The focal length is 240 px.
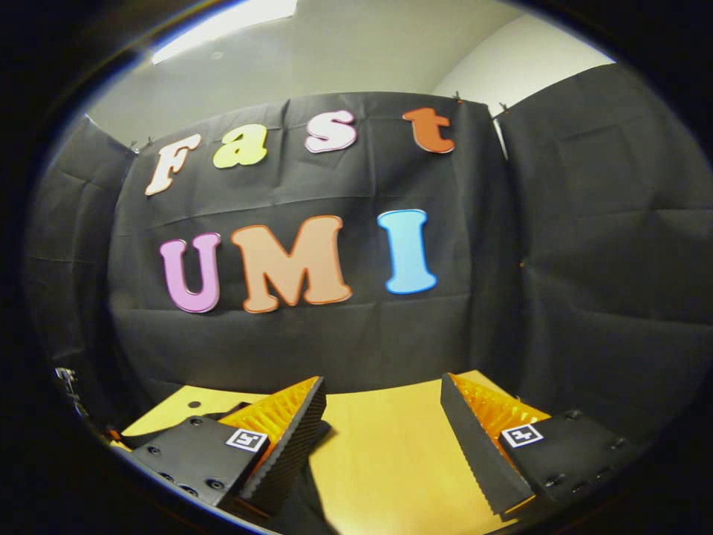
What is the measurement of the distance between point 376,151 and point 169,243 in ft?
3.043

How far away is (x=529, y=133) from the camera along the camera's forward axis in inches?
31.06

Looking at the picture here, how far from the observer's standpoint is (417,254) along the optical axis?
886 mm

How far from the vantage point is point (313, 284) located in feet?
2.716

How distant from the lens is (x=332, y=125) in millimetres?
913

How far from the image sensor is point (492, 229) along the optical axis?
0.926 meters

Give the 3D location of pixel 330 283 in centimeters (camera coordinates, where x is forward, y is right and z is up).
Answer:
(83.9, -9.0, -6.0)

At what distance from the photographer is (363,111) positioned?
926mm

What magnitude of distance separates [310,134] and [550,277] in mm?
1203

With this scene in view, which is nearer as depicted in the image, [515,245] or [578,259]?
[578,259]

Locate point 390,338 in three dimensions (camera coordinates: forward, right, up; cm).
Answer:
(84.1, 12.1, -28.6)

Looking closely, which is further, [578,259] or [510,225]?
[510,225]

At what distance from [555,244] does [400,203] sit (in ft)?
2.181

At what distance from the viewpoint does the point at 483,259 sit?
2.994 feet

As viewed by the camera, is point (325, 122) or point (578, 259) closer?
point (578, 259)

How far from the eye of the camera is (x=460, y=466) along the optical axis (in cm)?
30.9

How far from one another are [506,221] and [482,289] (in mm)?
376

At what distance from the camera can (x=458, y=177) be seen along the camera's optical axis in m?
0.950

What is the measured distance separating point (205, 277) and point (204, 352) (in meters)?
0.318

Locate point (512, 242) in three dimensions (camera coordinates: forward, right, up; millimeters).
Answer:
(929, 688, 145)

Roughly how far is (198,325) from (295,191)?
66.0 cm
